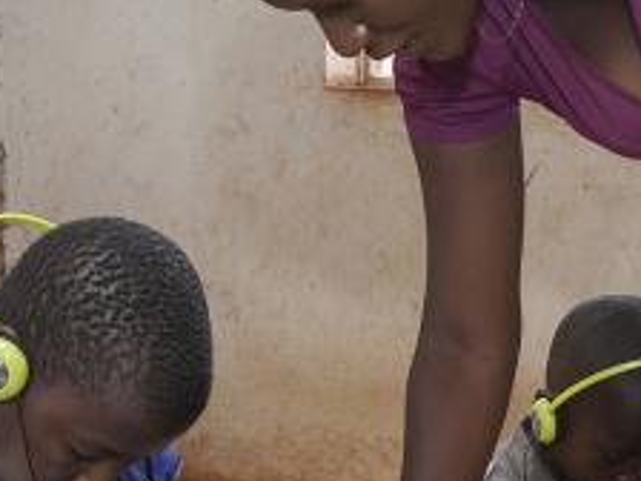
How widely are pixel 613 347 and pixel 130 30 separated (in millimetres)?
2030

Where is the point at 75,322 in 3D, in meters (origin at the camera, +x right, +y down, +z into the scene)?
(-0.19, 0.06, 1.15)

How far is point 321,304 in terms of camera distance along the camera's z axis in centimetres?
355

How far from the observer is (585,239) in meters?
3.23

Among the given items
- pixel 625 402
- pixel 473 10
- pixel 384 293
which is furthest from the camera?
pixel 384 293

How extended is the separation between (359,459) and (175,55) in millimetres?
1100

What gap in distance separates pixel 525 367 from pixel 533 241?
0.29 meters

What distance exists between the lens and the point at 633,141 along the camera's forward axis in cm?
125

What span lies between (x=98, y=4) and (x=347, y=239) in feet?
2.94

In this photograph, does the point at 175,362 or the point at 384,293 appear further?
the point at 384,293

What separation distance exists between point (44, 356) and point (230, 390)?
8.31 feet

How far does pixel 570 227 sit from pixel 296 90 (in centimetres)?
76

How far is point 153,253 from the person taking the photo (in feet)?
3.85

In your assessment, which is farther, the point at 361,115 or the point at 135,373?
the point at 361,115

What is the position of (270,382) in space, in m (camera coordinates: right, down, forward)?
(-0.12, 0.35, 3.62)

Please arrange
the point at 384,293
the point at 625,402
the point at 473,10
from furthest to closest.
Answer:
1. the point at 384,293
2. the point at 625,402
3. the point at 473,10

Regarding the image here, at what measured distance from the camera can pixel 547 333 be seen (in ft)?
10.8

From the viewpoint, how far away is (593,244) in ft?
10.6

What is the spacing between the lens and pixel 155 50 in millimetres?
3717

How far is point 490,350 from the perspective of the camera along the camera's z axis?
58.2 inches

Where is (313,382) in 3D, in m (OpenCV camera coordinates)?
(-0.02, 0.35, 3.56)

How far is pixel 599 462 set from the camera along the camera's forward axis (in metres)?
2.04

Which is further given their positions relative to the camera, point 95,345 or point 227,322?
point 227,322
